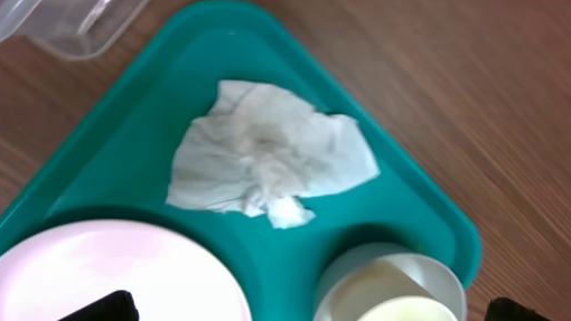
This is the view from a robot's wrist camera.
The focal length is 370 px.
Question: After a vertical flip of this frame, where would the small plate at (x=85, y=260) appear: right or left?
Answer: Left.

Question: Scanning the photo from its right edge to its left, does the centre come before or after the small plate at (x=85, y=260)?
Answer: Before.

